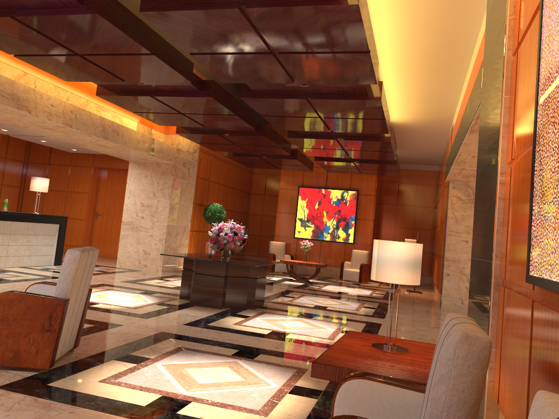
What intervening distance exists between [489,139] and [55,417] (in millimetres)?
3727

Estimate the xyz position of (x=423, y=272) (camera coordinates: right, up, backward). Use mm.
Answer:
(5033, -2883, -16925)

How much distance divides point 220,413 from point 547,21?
119 inches

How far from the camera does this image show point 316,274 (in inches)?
518

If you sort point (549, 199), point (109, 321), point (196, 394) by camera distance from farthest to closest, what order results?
1. point (109, 321)
2. point (196, 394)
3. point (549, 199)

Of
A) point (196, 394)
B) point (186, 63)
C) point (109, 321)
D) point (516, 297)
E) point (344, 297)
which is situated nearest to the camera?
point (516, 297)

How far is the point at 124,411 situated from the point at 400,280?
199 cm

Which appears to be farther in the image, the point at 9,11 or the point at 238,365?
the point at 9,11

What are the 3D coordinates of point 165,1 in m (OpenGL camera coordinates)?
(-1.11, 1.84, -4.71)

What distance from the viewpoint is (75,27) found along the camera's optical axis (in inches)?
210

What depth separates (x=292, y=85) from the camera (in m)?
6.99

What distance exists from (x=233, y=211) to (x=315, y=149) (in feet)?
22.1

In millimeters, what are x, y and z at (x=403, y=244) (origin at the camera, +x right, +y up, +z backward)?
(825, -359, -3212)

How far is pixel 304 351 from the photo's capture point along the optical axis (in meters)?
5.27

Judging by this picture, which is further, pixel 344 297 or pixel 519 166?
pixel 344 297

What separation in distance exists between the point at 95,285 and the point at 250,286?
3010 mm

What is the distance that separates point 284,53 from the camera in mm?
5524

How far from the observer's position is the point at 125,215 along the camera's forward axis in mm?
12501

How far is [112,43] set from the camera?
5.73m

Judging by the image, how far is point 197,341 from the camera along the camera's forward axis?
205 inches

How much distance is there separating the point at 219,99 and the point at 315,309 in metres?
3.94

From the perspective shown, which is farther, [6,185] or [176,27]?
[6,185]

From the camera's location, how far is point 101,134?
943 centimetres
